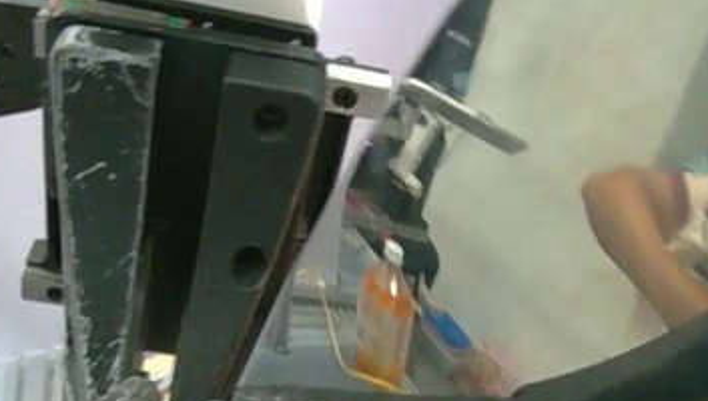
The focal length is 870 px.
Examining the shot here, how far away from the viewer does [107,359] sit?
188mm

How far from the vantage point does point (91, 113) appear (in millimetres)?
181

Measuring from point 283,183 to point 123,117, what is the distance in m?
0.04

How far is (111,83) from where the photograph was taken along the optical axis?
179 millimetres

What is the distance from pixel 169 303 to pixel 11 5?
5.18 inches

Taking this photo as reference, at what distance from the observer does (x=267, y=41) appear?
0.631 ft

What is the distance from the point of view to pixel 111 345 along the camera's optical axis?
7.40 inches

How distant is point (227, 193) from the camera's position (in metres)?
0.19

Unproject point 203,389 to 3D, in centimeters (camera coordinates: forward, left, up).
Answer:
(19.0, 3.3, -4.2)

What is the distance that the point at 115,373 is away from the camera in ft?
0.61

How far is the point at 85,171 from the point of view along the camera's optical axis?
0.18 m

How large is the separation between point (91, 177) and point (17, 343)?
79.2cm

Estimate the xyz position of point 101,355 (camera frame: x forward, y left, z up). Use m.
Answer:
(0.188, 0.055, -0.034)

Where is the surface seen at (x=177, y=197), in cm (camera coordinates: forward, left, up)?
(19.4, 3.9, 0.0)

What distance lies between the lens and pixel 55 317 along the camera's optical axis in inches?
35.37

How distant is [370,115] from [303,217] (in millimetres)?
31
